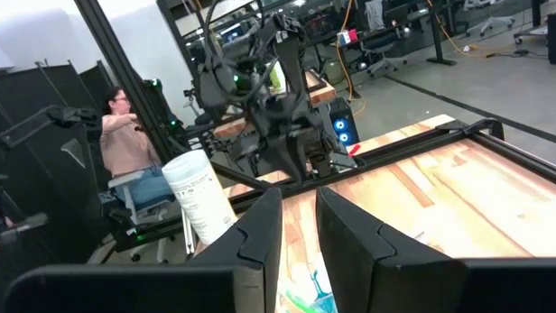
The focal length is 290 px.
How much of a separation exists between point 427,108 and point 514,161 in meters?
2.528

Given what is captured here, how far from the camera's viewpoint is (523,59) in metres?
3.024

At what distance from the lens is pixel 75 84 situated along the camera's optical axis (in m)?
2.962

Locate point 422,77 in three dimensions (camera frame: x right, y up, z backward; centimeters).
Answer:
(183.5, 100.6, -369.2)

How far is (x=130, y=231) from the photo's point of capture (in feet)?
2.761

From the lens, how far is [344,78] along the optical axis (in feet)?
14.800

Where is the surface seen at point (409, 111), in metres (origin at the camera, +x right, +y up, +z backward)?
(1.326, 0.456, -2.954)

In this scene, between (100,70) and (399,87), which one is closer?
(100,70)

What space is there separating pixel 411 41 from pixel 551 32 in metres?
2.067

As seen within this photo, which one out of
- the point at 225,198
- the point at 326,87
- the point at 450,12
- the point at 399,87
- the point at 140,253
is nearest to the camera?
the point at 225,198

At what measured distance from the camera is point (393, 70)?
4.436 meters

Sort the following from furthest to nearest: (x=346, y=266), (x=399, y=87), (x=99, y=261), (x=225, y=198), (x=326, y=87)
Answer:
(x=399, y=87) → (x=99, y=261) → (x=326, y=87) → (x=225, y=198) → (x=346, y=266)

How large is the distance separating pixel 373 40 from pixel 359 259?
4.755 meters

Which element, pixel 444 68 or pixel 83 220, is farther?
pixel 444 68

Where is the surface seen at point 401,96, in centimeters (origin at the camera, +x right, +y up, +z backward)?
(142.3, 68.9, -337.7)

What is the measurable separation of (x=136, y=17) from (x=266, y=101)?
12.114 ft

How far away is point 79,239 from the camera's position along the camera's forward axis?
253.8 centimetres

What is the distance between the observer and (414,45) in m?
4.472

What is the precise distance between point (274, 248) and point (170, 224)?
840 millimetres

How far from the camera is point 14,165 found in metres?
2.214

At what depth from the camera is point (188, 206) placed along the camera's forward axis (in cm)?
66.2

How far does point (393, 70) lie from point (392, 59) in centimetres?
23.7

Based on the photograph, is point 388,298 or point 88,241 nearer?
point 388,298
